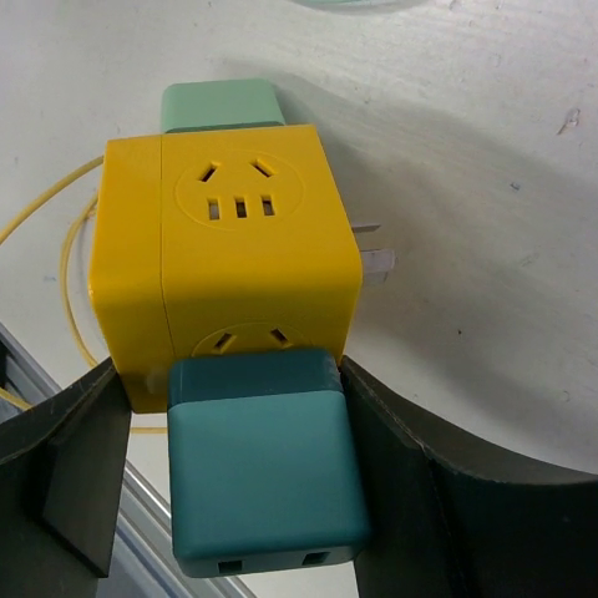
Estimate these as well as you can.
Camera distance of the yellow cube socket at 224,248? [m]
around 0.107 m
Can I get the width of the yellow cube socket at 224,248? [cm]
around 5.9 cm
